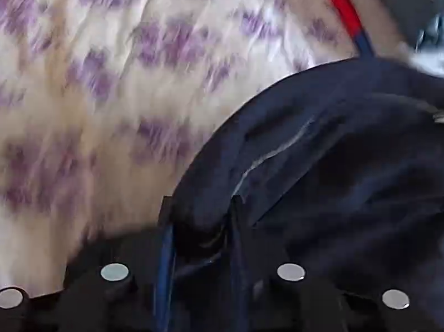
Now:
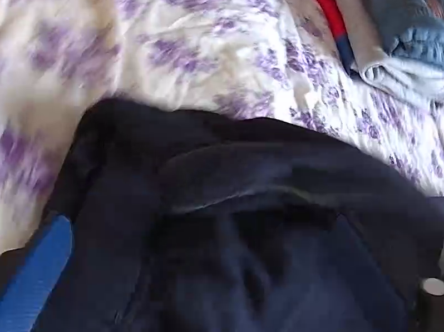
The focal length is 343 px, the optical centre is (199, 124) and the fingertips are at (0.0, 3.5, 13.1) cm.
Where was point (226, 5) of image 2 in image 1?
[216, 46]
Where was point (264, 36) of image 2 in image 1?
[268, 71]
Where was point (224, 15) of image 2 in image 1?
[215, 60]
